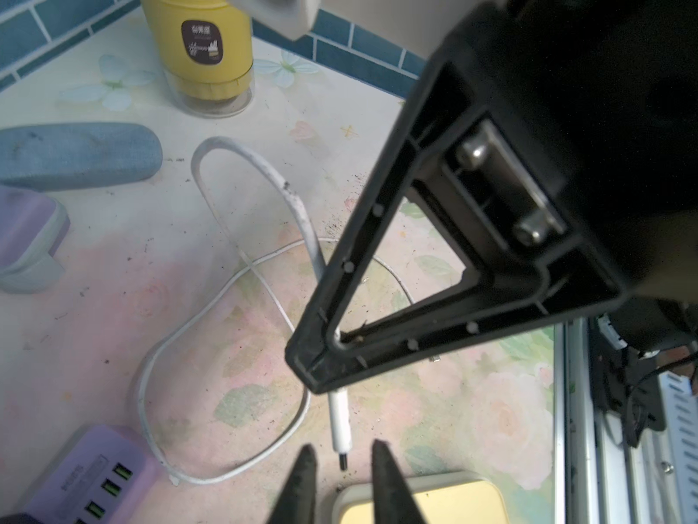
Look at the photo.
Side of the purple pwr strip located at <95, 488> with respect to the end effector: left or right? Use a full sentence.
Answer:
The side of the gripper that the purple pwr strip located at <95, 488> is on is the left.
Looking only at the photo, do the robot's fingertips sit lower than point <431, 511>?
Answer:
No.
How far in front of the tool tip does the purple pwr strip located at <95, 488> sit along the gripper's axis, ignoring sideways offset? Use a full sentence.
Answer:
Looking down the gripper's axis, the fingertips are behind the purple pwr strip located at <95, 488> by 4.8 centimeters.
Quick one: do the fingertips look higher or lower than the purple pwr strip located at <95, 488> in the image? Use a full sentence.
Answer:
In the image, the fingertips appear higher than the purple pwr strip located at <95, 488>.
